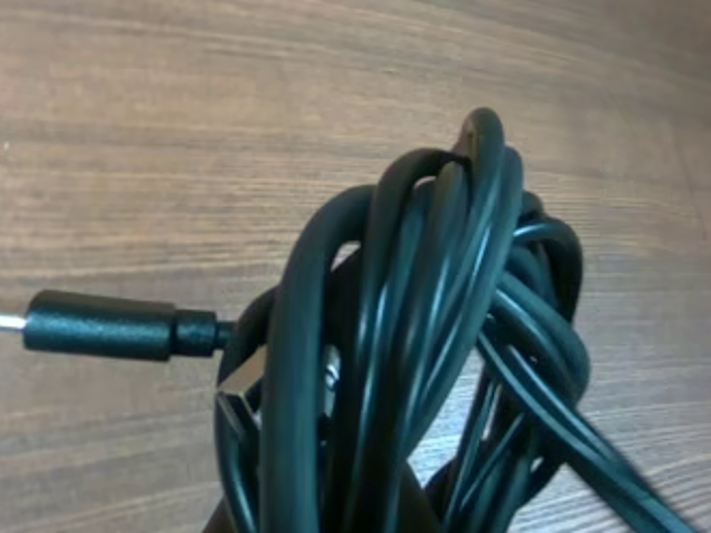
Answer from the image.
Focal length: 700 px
The estimated depth of pixel (692, 76) from the camera is 53.5cm.
The estimated depth of pixel (417, 89) from the camera is 36.9cm.
The estimated depth of pixel (123, 203) from the camera is 26.2cm.
The estimated depth of pixel (585, 56) from the camera is 46.5cm.
